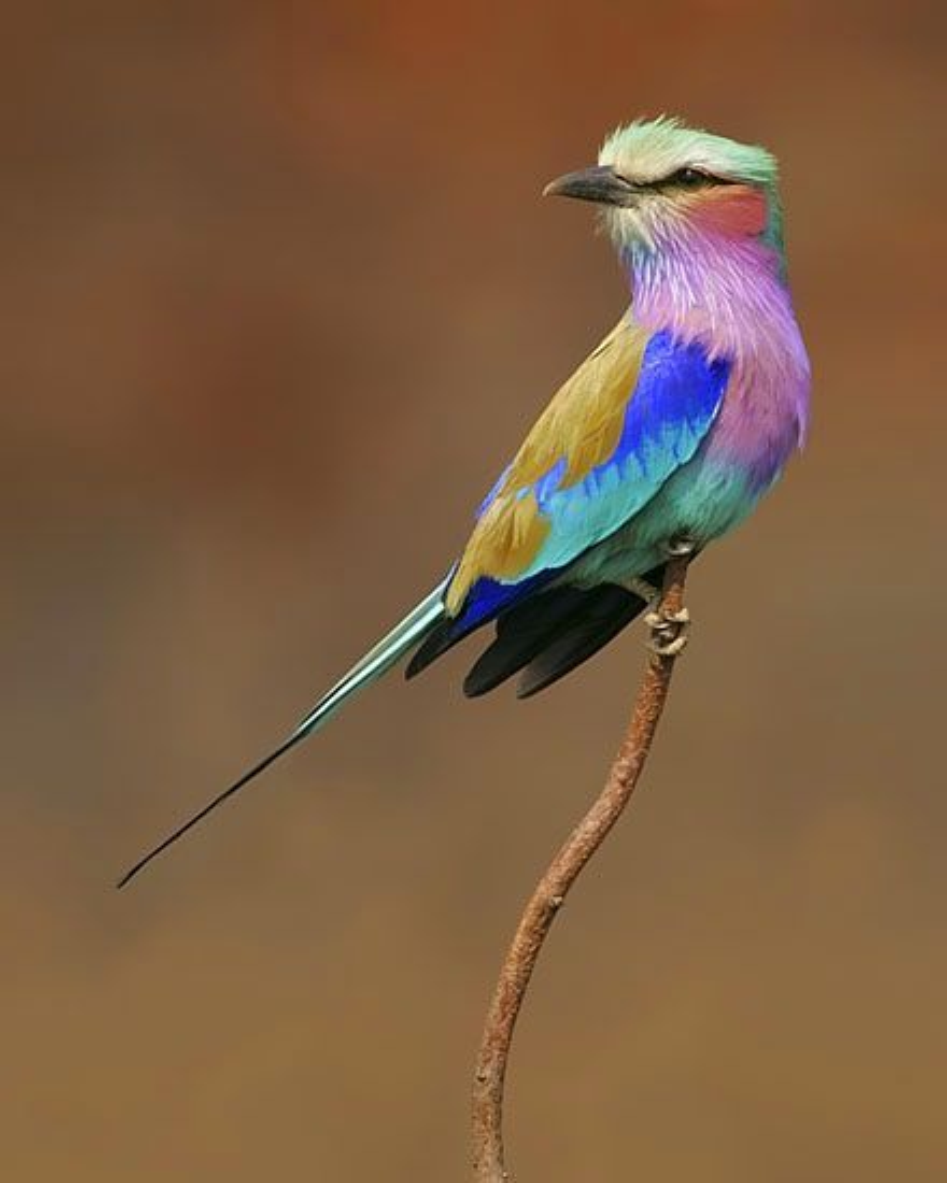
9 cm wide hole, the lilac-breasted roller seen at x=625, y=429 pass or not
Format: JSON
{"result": true}

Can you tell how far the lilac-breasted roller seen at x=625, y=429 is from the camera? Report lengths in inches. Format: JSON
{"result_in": 35.7}

